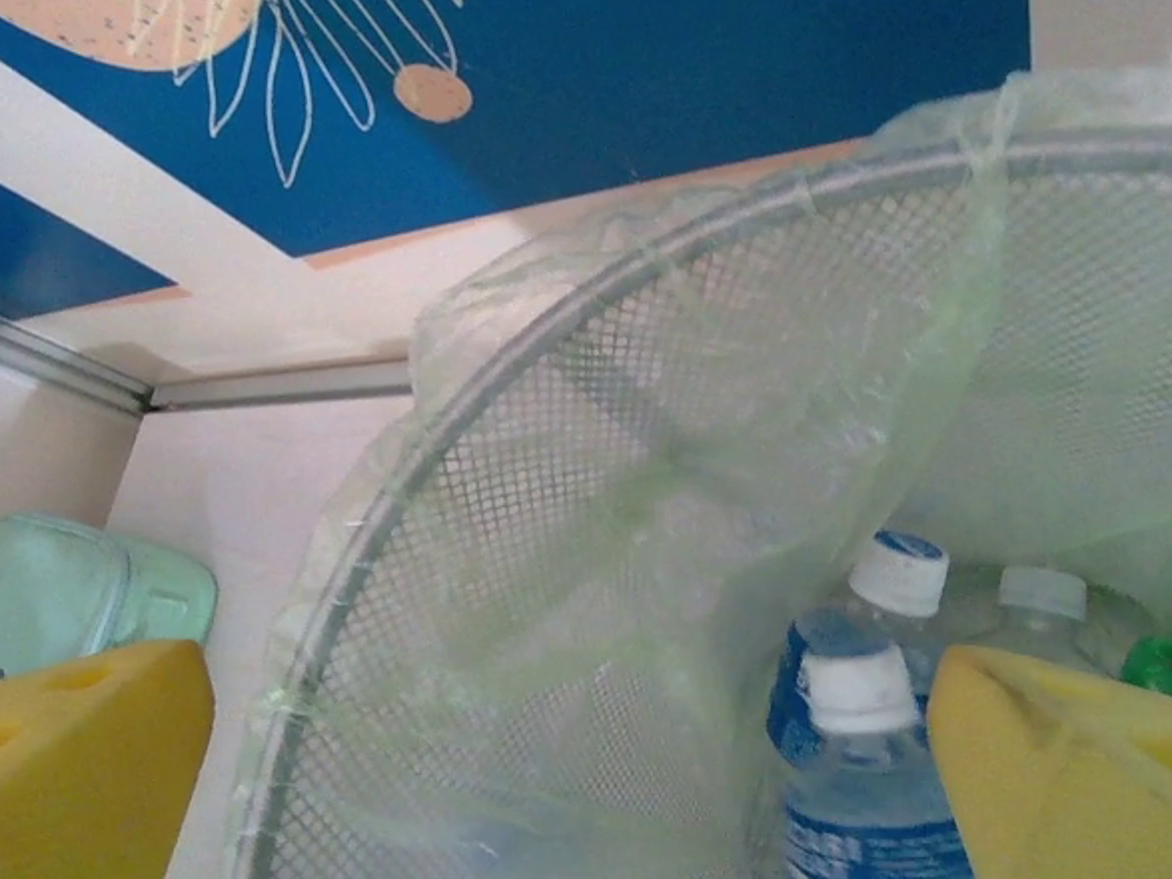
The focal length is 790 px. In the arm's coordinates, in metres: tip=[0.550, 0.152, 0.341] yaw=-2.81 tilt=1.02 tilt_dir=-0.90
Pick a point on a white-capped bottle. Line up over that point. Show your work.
White-capped bottle: pixel (867, 808)
Where the gripper would land: (851, 748)
Gap right in the picture ≈ 0.002 m
Gap up in the picture ≈ -0.016 m
Picture right, in the arm's axes = (cos(yaw), sin(yaw)) = (cos(-2.81), sin(-2.81)) = (-0.946, -0.326)
Picture up, in the arm's axes = (-sin(yaw), cos(yaw)) = (0.326, -0.946)
Move = gap right × picture right + gap up × picture up = 0.002 × (-0.946, -0.326) + (-0.016) × (0.326, -0.946) = (-0.007, 0.014) m
Goal = tip + move = (0.550, 0.152) + (-0.007, 0.014) = (0.543, 0.166) m
Length of the move = √((-0.007)² + 0.014²) = 0.016 m
Lined up already (within 0.02 m)? 0.016 < 0.02, so yes
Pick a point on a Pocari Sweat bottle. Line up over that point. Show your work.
Pocari Sweat bottle: pixel (897, 574)
Where the gripper would land: (851, 748)
Gap right in the picture ≈ 0.017 m
Gap up in the picture ≈ 0.059 m
Picture right, in the arm's axes = (cos(yaw), sin(yaw)) = (cos(-2.81), sin(-2.81)) = (-0.946, -0.326)
Picture up, in the arm's axes = (-sin(yaw), cos(yaw)) = (0.326, -0.946)
Move = gap right × picture right + gap up × picture up = 0.017 × (-0.946, -0.326) + 0.059 × (0.326, -0.946) = (0.003, -0.061) m
Goal = tip + move = (0.550, 0.152) + (0.003, -0.061) = (0.553, 0.091) m
Length of the move = √(0.003² + (-0.061)²) = 0.061 m
Lined up already (within 0.02 m)? 0.061 ≥ 0.02, so no
